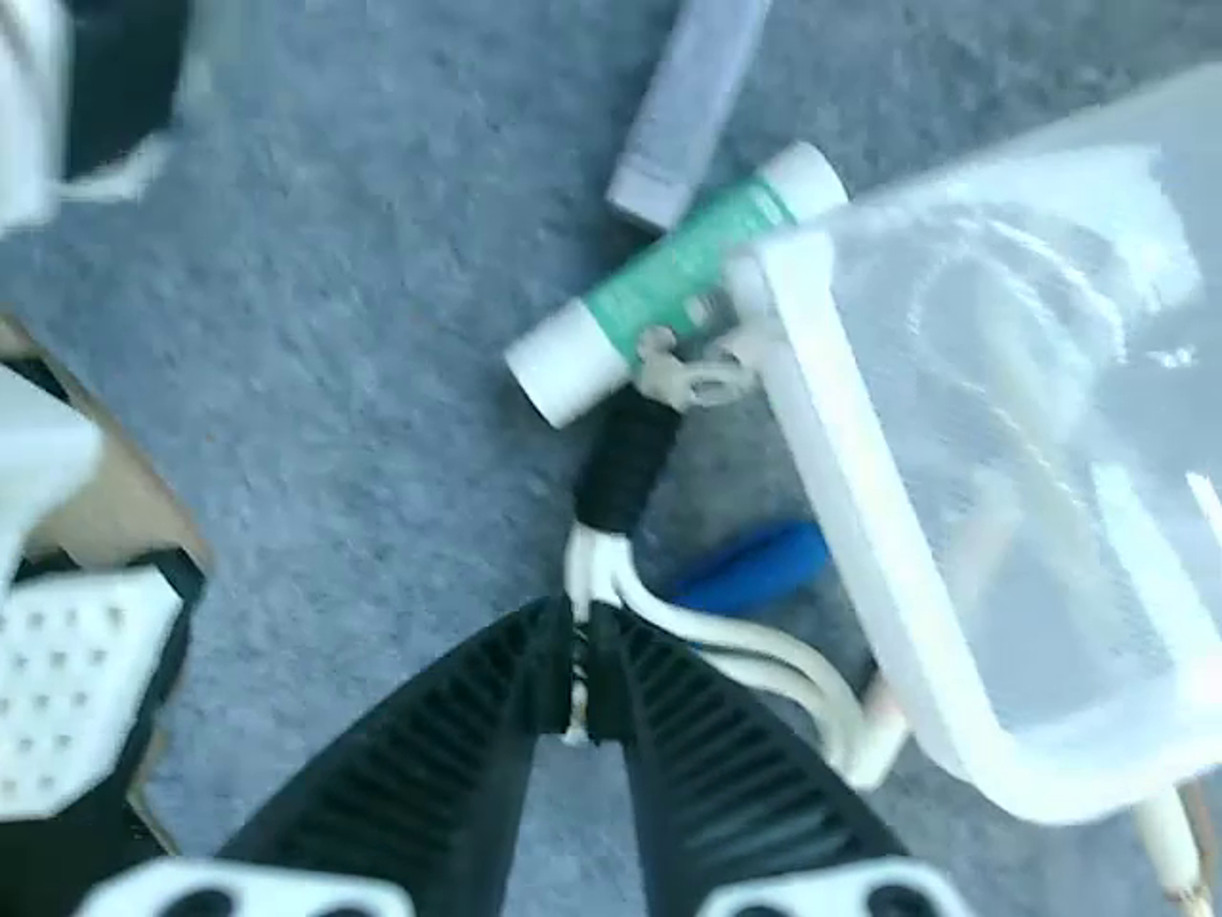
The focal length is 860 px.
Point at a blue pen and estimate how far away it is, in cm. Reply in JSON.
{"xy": [747, 568], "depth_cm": 20.5}
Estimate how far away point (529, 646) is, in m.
0.114
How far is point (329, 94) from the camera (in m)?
0.200
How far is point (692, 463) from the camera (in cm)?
20.9
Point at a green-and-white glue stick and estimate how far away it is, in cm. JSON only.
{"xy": [671, 289], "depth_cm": 19.2}
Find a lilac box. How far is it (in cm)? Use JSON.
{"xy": [688, 106], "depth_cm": 19.3}
